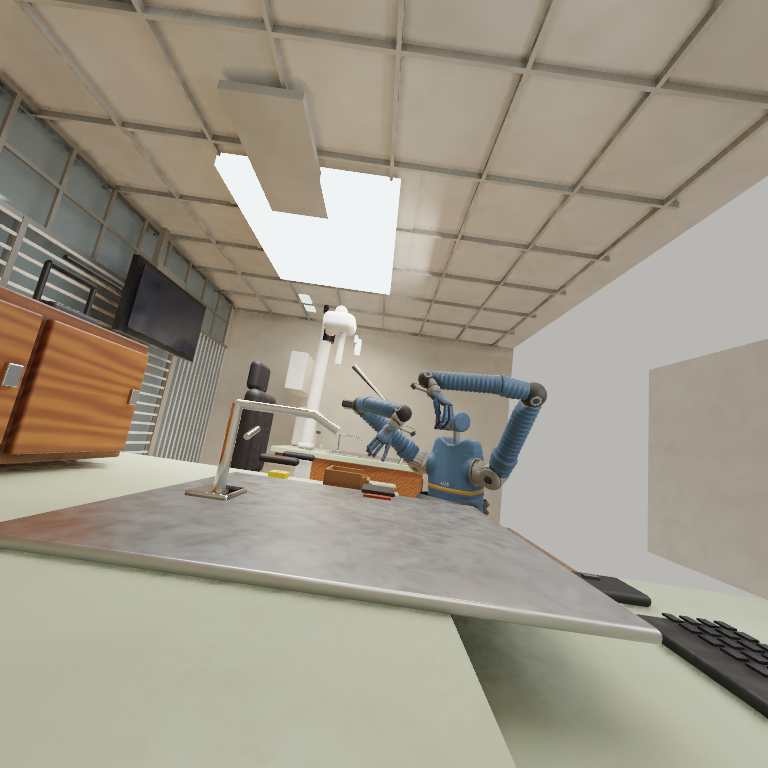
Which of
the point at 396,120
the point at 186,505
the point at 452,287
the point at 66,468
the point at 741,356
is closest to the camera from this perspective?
the point at 186,505

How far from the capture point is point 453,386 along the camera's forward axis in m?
1.509

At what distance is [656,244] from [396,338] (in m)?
3.803

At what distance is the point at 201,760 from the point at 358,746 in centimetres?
11.4

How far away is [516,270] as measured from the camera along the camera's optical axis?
3.582 meters

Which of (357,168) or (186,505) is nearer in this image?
(186,505)

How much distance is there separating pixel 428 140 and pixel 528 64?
693mm

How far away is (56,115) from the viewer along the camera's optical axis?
7.927ft

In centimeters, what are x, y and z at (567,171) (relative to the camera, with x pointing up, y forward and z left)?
(145.0, 230.4, -125.2)

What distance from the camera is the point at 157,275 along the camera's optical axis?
3.197m

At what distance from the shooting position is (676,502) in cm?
534.9

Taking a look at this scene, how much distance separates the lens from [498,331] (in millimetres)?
5270

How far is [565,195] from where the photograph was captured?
250.8 centimetres

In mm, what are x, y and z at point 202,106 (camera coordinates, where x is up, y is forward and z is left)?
(1822, 2217, 1191)

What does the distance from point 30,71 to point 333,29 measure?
2.058 metres

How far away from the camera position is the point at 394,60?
5.871 ft

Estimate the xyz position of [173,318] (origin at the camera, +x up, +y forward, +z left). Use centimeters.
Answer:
(68.3, 352.0, 219.4)

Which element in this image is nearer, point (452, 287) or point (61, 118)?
point (61, 118)

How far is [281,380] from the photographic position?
585.3 centimetres

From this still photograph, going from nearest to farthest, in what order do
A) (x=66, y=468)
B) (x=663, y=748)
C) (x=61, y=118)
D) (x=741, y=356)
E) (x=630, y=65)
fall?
(x=663, y=748) < (x=66, y=468) < (x=630, y=65) < (x=61, y=118) < (x=741, y=356)

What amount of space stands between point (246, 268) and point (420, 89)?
127.71 inches

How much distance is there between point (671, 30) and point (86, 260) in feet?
13.636

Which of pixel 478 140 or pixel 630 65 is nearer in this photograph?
pixel 630 65
